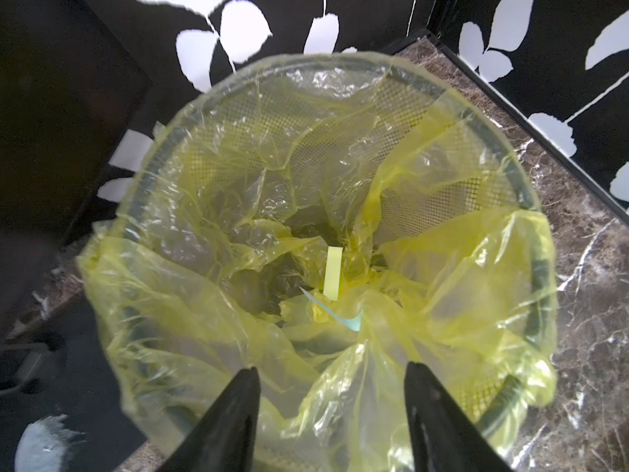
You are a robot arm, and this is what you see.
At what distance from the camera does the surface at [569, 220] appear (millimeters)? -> Roughly 413mm
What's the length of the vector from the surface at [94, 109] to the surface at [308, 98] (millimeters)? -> Roughly 182mm
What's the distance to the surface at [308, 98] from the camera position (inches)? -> Roughly 7.7in
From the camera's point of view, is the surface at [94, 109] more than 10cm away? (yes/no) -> Yes
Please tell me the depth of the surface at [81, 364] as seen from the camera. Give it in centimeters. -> Roughly 37.7cm
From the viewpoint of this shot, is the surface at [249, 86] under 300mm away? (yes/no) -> Yes
